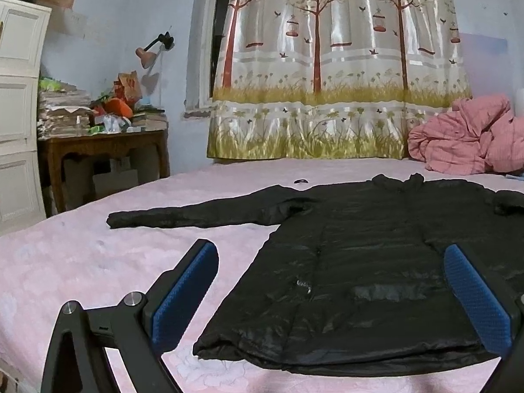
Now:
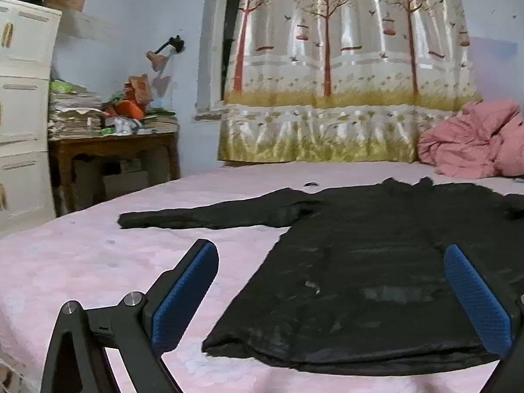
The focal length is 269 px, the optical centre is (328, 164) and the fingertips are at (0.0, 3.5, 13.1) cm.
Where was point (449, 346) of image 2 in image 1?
[444, 345]
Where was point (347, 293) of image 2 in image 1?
[340, 292]
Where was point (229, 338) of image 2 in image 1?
[220, 341]
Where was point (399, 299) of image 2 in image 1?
[392, 298]
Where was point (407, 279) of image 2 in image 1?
[400, 277]
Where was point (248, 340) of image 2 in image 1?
[239, 342]
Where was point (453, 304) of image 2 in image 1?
[448, 302]
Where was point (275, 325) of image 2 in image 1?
[267, 326]
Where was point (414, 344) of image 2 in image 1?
[409, 344]
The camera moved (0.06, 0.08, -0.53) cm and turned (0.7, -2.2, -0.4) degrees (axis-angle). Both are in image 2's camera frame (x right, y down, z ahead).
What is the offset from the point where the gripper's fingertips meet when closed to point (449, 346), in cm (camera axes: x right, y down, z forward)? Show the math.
In image 1: (444, 345)
Lens distortion: too large to triangulate
Estimated depth ≈ 16.5 cm
Right of the camera ≈ 9.8 cm
Down from the camera ≈ 14.8 cm
From the fingertips = (right, down, depth) - fingertips = (9.8, 14.8, 16.5) - (0.0, 3.5, 13.1) = (9.8, 11.3, 3.4) cm
If I closed now, would that point be between the fingertips? no
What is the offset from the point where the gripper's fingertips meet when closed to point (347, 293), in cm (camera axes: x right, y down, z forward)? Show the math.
In image 1: (340, 292)
Lens distortion: too large to triangulate
Estimated depth ≈ 27.0 cm
Right of the camera ≈ 2.1 cm
Down from the camera ≈ 14.2 cm
From the fingertips = (right, down, depth) - fingertips = (2.1, 14.2, 27.0) - (0.0, 3.5, 13.1) = (2.1, 10.7, 13.9) cm
If I closed now, would that point be between the fingertips? no
